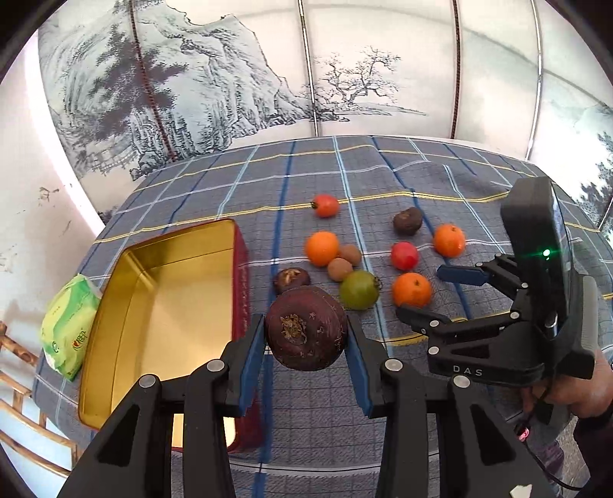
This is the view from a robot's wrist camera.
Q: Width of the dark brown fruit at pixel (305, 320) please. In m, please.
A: Probably around 0.037 meters.
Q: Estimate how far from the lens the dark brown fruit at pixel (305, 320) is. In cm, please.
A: 9.8 centimeters, roughly.
